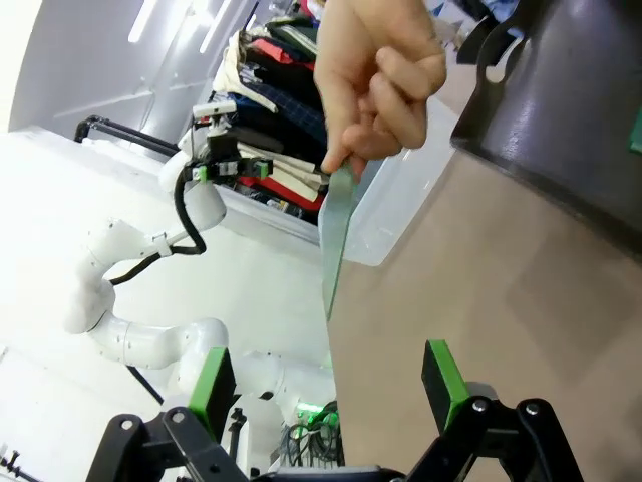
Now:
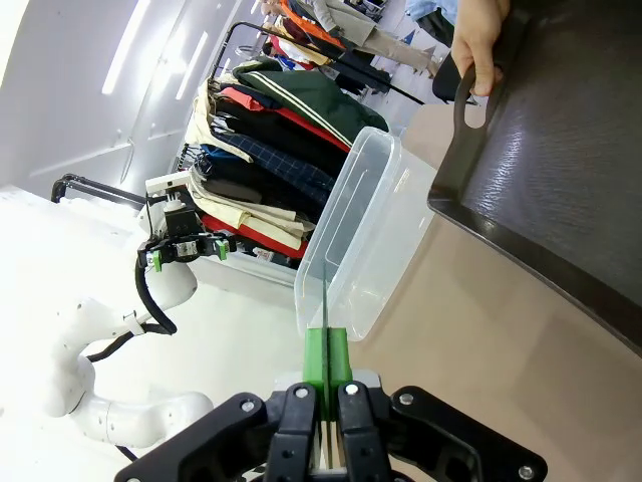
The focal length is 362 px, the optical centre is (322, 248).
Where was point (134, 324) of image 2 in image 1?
[163, 245]
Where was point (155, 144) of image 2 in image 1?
[176, 94]
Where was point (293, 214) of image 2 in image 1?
[312, 166]
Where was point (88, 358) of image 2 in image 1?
[110, 282]
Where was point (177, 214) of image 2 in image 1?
[219, 138]
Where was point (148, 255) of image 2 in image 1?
[194, 169]
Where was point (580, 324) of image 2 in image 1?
[568, 237]
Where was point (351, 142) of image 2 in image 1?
hidden
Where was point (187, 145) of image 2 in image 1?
[214, 92]
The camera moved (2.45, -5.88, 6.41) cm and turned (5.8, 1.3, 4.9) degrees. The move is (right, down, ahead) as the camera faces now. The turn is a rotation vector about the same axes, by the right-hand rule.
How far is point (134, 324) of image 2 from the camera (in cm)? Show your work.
In image 1: (163, 245)
Lens distortion: too large to triangulate
Depth ~ 68.5 cm
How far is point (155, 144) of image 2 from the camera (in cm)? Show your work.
In image 1: (176, 94)
Lens distortion: too large to triangulate
Depth ~ 450.4 cm
